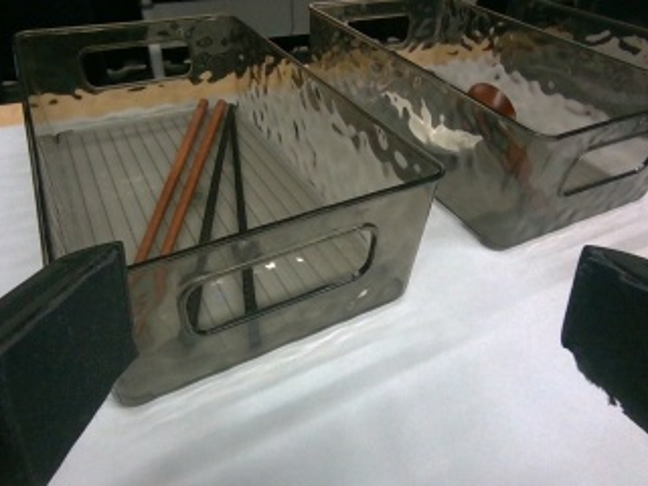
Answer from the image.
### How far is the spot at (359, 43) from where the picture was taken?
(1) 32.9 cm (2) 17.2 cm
1

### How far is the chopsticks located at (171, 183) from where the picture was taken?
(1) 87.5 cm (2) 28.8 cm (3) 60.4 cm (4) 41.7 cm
2

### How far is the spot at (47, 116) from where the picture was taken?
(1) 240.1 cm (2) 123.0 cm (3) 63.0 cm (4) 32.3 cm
4

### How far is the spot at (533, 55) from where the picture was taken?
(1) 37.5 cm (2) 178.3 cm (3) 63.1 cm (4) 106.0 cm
1

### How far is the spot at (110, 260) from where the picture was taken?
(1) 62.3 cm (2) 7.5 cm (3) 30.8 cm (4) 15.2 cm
2

